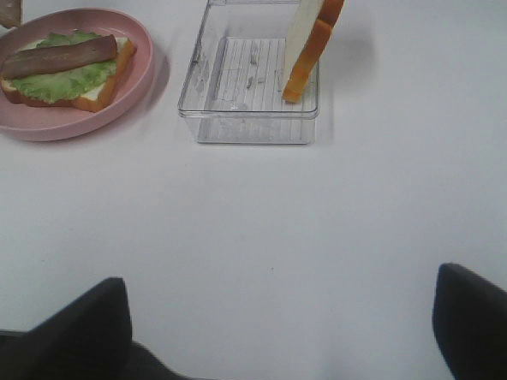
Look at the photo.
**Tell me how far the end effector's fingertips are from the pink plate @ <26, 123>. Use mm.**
around 434 mm

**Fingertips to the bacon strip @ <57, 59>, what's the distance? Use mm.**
around 441 mm

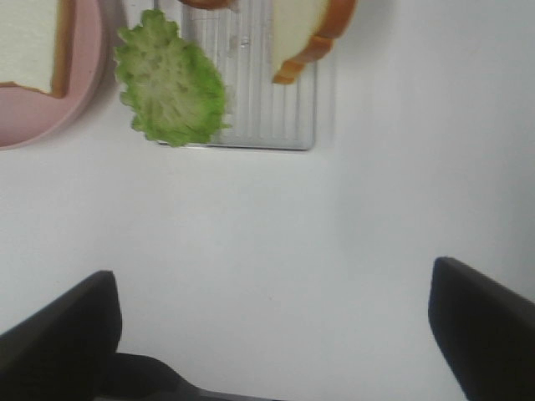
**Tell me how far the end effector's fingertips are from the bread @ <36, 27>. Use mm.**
around 359 mm

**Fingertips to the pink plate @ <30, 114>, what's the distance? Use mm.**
around 356 mm

